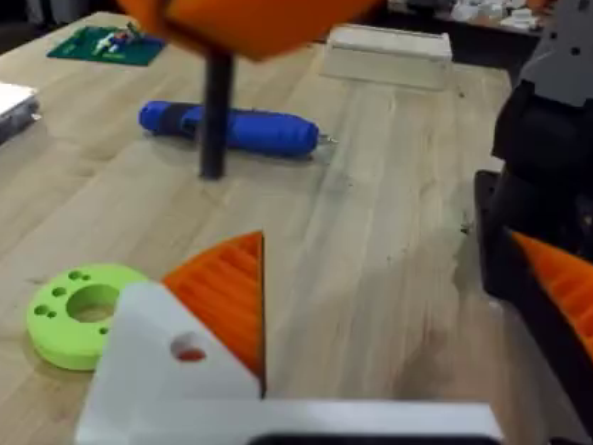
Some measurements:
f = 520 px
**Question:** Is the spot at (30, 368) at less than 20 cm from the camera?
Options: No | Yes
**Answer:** No

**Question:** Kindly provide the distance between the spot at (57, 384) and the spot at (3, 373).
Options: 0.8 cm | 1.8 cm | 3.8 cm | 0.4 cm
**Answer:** 3.8 cm

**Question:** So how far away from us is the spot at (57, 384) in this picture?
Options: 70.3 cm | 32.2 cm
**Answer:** 32.2 cm

